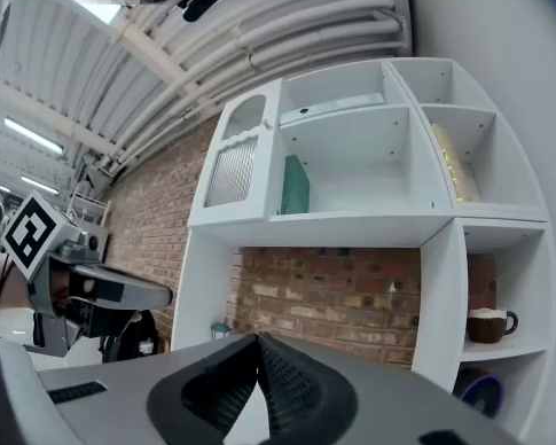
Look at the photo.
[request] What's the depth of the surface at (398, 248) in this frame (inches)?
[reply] 22.9 inches.
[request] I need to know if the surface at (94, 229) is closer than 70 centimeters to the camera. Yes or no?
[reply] No.
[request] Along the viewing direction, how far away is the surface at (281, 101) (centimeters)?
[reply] Roughly 61.6 centimeters.
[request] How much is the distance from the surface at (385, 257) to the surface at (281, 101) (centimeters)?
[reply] It comes to 69.8 centimeters.
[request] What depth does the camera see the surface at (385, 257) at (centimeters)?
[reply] That's 58.8 centimeters.
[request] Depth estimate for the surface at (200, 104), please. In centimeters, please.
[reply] Roughly 146.9 centimeters.
